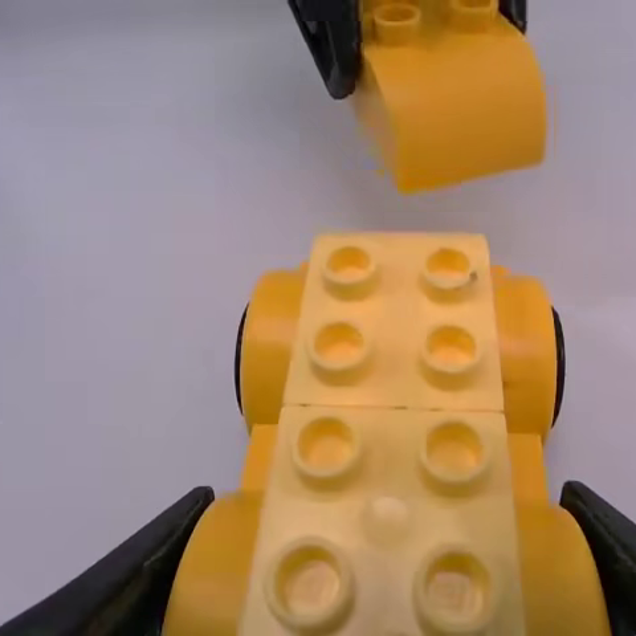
Q: Which of the pale yellow block at (388, 526) or the curved yellow block at (451, 100) leaves more empty space between itself and the bottom of the image? Format: JSON
A: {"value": "the curved yellow block"}
Q: Ranking the objects by how close they appear to the image's bottom edge, closest first, does the curved yellow block at (451, 100) rank above the pale yellow block at (388, 526)? Format: JSON
A: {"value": "no"}
Q: If the image were mirrored left to right before planning, on which side, right or left, would the curved yellow block at (451, 100) appear? Format: JSON
A: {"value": "left"}
Q: If you set aside whichever of the pale yellow block at (388, 526) and the curved yellow block at (451, 100) is farther from the camera, is the curved yellow block at (451, 100) what remains? Format: JSON
A: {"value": "no"}
Q: Is the curved yellow block at (451, 100) closer to the left or right edge of the photo? Format: JSON
A: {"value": "right"}
